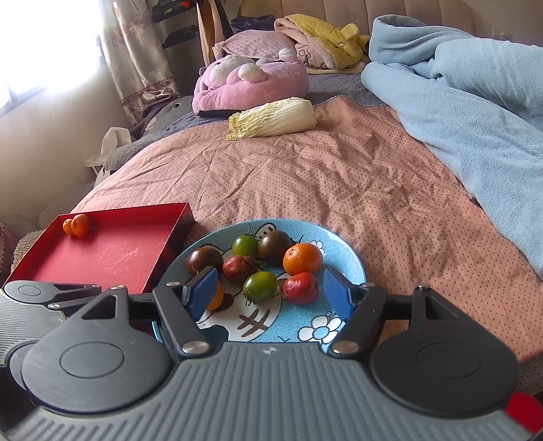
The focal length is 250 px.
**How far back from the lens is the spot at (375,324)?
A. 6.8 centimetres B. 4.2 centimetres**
A

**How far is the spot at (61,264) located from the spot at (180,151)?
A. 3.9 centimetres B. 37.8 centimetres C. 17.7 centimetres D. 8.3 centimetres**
B

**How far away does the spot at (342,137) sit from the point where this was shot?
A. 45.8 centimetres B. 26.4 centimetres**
A

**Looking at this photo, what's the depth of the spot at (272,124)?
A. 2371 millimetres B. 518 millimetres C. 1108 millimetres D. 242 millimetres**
B

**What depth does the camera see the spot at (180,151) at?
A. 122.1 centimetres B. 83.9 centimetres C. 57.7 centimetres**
C

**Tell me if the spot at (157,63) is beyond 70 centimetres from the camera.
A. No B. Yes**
B

